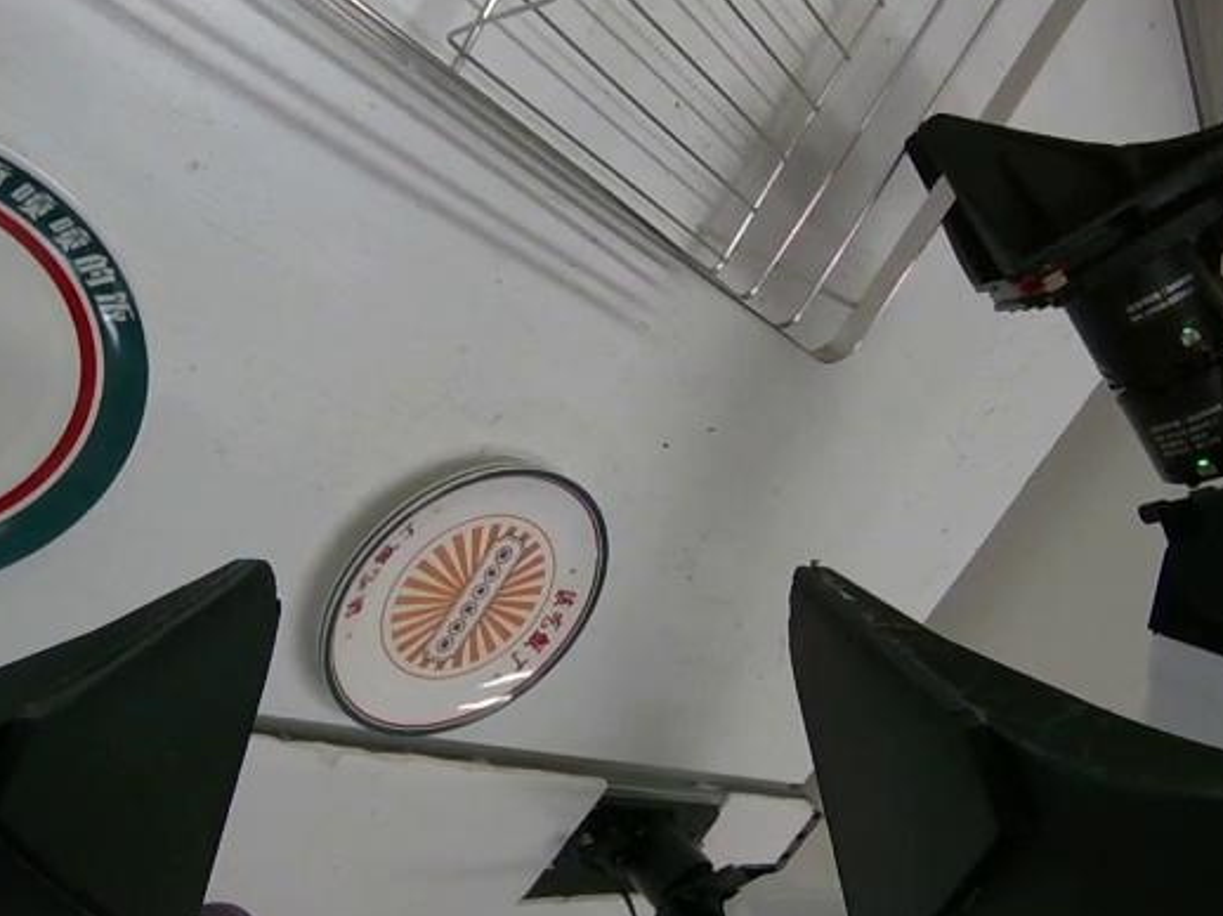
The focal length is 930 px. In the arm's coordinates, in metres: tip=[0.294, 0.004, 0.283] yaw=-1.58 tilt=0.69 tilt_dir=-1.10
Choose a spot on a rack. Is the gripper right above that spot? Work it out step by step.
Rack: pixel (716, 72)
Spot straight below the gripper: (108, 187)
Error right in the picture ≈ 0.292 m
Error up in the picture ≈ 0.010 m
Picture right, in the arm's axes = (cos(yaw), sin(yaw)) = (cos(-1.58), sin(-1.58)) = (-0.009, -1.000)
Picture up, in the arm's axes = (-sin(yaw), cos(yaw)) = (1.000, -0.009)
Move = error right * picture right + error up * picture up = 0.292 * (-0.009, -1.000) + 0.010 * (1.000, -0.009) = (0.007, -0.292) m
New position = tip + move = (0.294, 0.004) + (0.007, -0.292) = (0.301, -0.288) m
Distance to move = sqrt(0.007^2 + (-0.292)^2) = 0.292 m
Lined up (within 0.02 m)? 0.292 >= 0.02, so no
